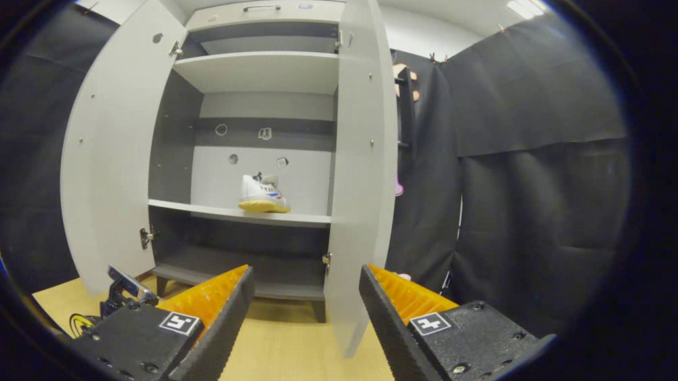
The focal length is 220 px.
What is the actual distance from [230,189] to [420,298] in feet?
2.39

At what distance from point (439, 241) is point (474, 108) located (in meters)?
0.82

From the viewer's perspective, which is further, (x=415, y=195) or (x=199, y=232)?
(x=415, y=195)

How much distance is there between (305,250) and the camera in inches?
27.61

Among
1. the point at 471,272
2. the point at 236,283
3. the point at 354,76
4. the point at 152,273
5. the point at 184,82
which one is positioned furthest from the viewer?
the point at 471,272

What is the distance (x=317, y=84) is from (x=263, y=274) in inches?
26.40

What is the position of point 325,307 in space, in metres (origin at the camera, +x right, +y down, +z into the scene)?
(-0.022, 0.326, 0.461)

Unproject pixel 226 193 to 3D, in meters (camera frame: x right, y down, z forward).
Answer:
(-0.392, 0.016, 0.686)

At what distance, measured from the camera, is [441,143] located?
41.96 inches

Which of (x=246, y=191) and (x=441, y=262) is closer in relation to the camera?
(x=246, y=191)

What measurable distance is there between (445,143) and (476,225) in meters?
0.51

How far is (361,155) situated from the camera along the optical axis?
0.27 meters

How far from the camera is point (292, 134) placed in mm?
712

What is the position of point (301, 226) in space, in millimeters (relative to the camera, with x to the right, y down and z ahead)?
(-121, 134, 695)

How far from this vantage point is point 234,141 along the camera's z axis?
0.68 meters

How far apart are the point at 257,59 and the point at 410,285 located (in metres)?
0.61

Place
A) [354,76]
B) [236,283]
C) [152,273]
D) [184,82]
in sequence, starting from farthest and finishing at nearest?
[184,82] > [152,273] > [354,76] > [236,283]

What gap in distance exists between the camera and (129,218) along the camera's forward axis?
0.31m

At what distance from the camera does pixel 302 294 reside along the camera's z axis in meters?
0.43

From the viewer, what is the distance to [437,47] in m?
1.07

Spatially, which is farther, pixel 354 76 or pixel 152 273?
pixel 152 273

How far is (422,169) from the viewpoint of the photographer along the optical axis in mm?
1079
